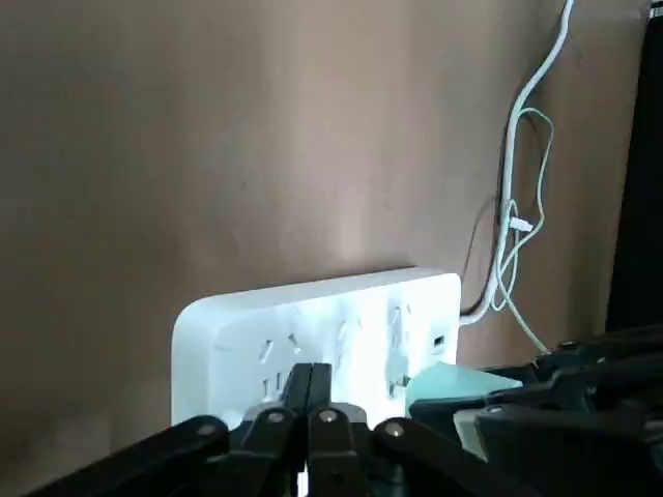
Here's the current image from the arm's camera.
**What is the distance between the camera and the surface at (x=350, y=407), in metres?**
0.133 m

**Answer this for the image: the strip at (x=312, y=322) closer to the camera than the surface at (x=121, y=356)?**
no

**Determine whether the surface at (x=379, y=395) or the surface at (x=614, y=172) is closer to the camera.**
the surface at (x=379, y=395)

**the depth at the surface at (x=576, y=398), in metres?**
0.147 m

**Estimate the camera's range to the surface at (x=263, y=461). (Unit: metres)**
0.085 m

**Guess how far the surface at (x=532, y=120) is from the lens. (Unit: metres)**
0.413 m

